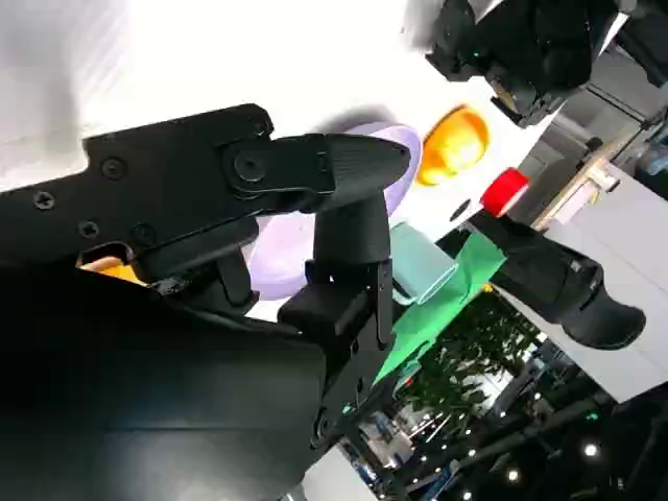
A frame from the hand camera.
(1) Tell which is farther away: pixel (613,148) or pixel (54,84).
[1] pixel (613,148)
[2] pixel (54,84)
Solution: 1
(2) Estimate the real-world distance between pixel (613,148) and pixel (268,290).
[1] 2.24 m
[2] 4.90 m
Solution: 1
(3) Is pixel (449,90) nearer the camera than pixel (651,120) is?
[1] Yes
[2] No
Solution: 1
(4) depth check: pixel (578,198) beyond pixel (436,404)?
[1] No
[2] Yes
Solution: 1
(5) Quick sanity check: pixel (268,290) more than 0.2 m out from the camera?
[1] Yes
[2] No
Solution: 1
(6) Let me check the distance from pixel (449,90) to pixel (578,198).
[1] 16.79 m
[2] 2.03 m
[3] 4.10 m
[4] 8.30 m
Solution: 2
(7) How far would I have to move to get from pixel (436,404) to pixel (54,84) in a straight line?
[1] 7.10 m
[2] 2.94 m
[3] 4.57 m
Solution: 3
